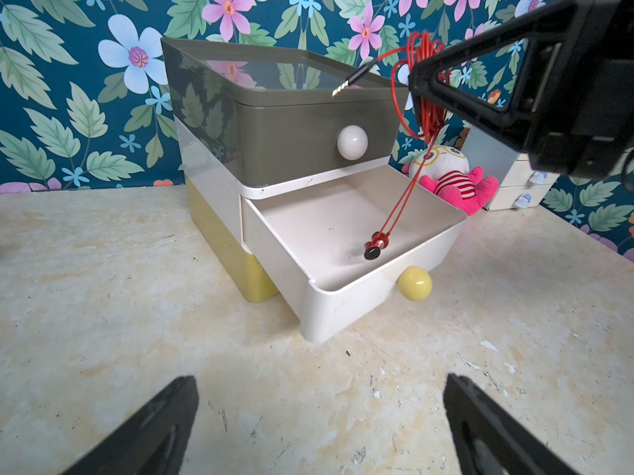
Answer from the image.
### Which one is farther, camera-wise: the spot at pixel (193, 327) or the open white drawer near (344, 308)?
The spot at pixel (193, 327).

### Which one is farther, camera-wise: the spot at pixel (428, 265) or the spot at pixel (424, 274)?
The spot at pixel (428, 265).

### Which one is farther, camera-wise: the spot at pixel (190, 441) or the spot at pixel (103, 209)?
The spot at pixel (103, 209).

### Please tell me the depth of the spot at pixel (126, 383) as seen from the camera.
Approximately 238 mm.

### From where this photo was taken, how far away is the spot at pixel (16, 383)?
Approximately 228 mm.

